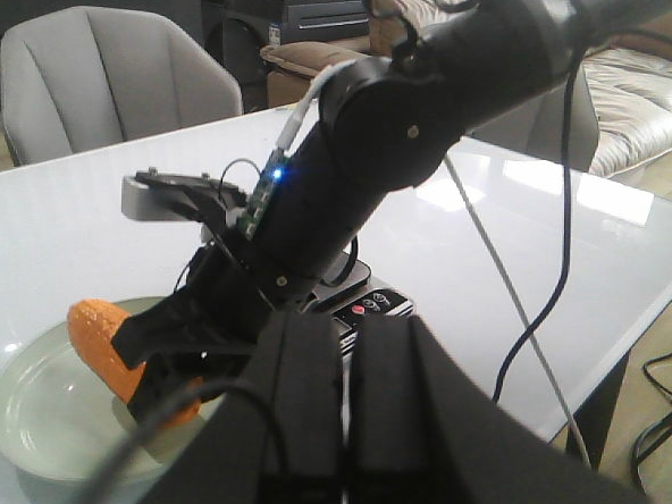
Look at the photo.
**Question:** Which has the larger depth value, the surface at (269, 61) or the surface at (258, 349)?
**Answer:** the surface at (269, 61)

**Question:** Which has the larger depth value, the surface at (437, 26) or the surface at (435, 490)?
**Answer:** the surface at (437, 26)

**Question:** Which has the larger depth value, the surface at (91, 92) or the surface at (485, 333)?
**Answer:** the surface at (91, 92)

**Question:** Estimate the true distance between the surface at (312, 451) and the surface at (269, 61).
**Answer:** around 81.7 inches

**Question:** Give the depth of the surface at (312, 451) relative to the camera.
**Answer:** around 3.0 inches

